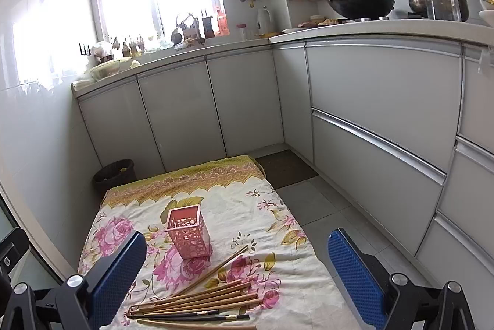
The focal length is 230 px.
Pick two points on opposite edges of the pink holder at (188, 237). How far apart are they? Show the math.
Actual size ≈ 12.7 cm
Edges: (181, 207), (194, 259)
Size in pixels = √((194 − 181)² + (259 − 207)²) = 54 px
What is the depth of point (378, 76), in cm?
55.5
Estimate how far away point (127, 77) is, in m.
1.10
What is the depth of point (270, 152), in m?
1.56
